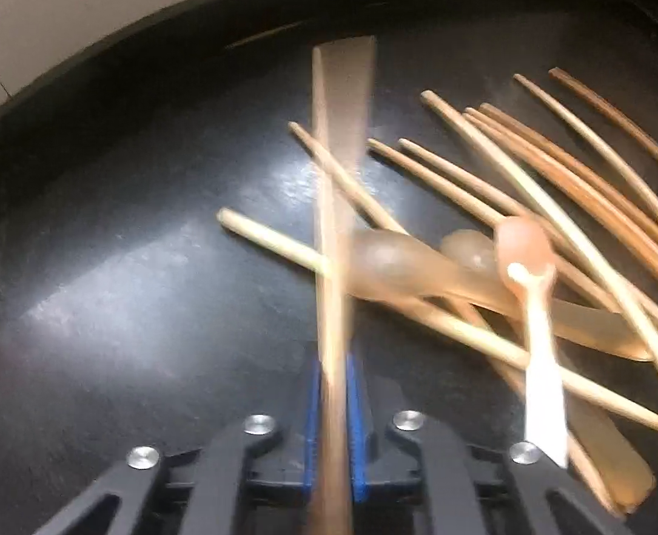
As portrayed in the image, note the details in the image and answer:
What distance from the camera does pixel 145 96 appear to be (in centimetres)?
21.5

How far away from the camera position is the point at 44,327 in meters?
0.148

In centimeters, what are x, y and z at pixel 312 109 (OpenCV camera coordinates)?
(-1.0, -9.1, 20.2)

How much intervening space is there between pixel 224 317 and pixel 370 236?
6.9 cm

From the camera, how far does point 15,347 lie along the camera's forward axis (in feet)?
0.466

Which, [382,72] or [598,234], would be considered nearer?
[598,234]

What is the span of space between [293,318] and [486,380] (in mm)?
84

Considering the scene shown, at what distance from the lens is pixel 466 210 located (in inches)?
6.74

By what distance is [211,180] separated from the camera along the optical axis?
181mm

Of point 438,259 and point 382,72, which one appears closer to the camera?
point 438,259

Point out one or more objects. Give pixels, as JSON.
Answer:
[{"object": "chopstick", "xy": [333, 253]}]

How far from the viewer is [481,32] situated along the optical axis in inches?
9.75

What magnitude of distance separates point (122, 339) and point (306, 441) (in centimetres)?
10.9

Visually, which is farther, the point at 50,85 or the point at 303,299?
the point at 50,85

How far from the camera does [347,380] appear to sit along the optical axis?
0.108 meters

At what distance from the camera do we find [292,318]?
15.0 centimetres

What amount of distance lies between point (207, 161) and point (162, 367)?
109mm

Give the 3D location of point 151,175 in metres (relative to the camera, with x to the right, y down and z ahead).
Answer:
(-0.097, -0.050, 0.184)
